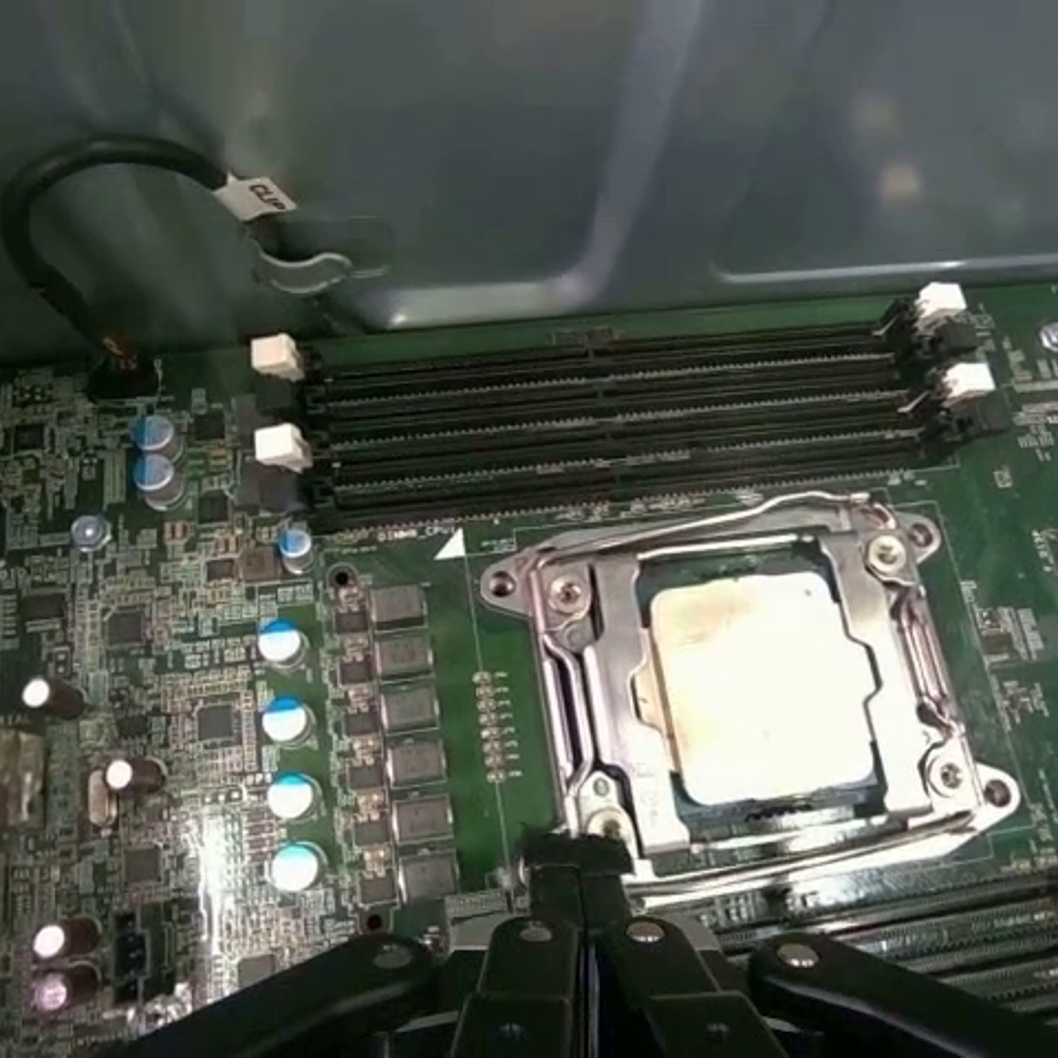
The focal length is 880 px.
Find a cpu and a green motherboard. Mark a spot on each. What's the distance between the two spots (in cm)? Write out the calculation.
Cpu: at (772, 682), depth ≈ 17.5 cm
Green motherboard: at (175, 441), depth ≈ 18.3 cm
Gap in the image plane ≈ 13.2 cm
Depth gap = 18.3 - 17.5 = 0.8 cm
Straight-line distance = √(gap in the image plane² + depth gap²) = √(13.2² + 0.8²) = 13.2 cm
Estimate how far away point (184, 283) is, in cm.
17.8
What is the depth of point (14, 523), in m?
0.180
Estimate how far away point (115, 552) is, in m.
0.180
